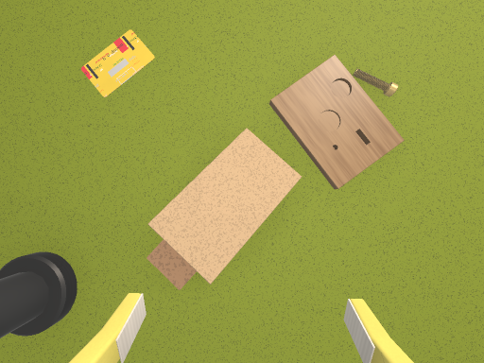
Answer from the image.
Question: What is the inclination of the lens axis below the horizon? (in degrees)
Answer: 85

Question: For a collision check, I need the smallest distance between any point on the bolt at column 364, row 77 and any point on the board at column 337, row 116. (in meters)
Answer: 0.005

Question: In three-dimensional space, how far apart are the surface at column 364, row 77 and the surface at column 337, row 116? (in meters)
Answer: 0.061

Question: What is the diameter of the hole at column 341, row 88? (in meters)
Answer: 0.026

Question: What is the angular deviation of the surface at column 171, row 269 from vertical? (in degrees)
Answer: 90

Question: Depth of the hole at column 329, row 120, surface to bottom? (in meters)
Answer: 0.003

